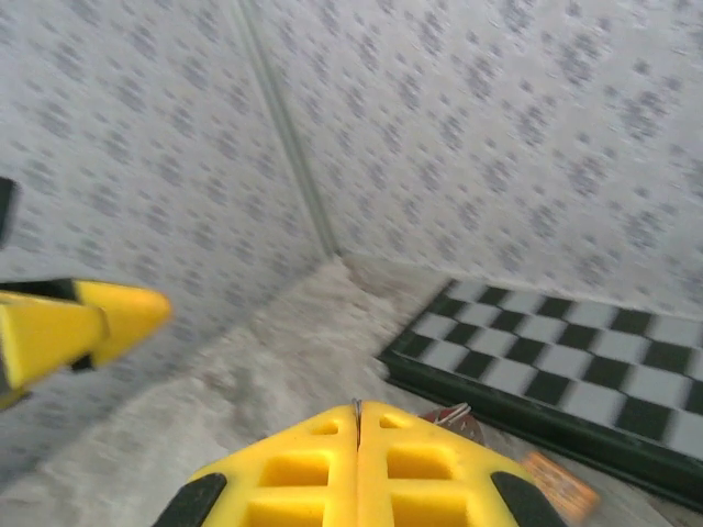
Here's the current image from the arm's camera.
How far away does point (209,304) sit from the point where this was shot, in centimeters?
It's 81.4 cm away.
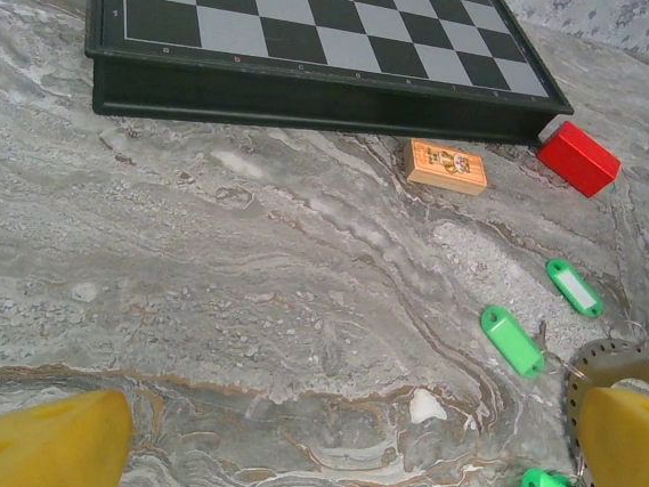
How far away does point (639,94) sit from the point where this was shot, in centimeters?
It's 52.6 cm away.
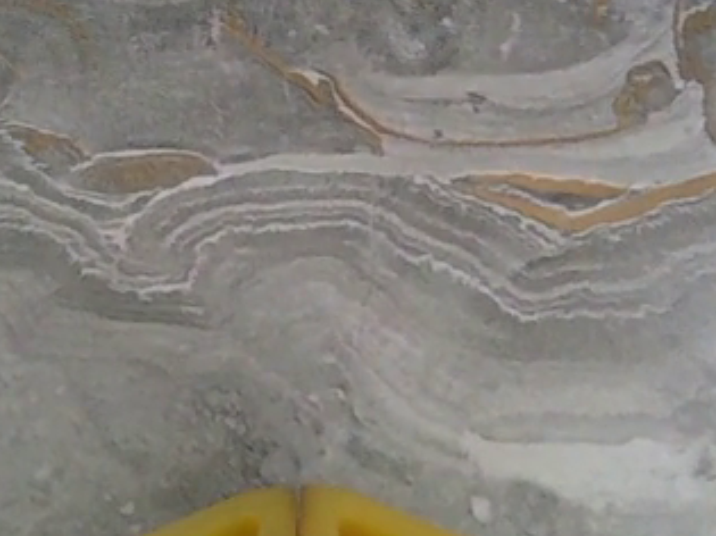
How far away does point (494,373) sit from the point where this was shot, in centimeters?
It's 11.0 cm away.
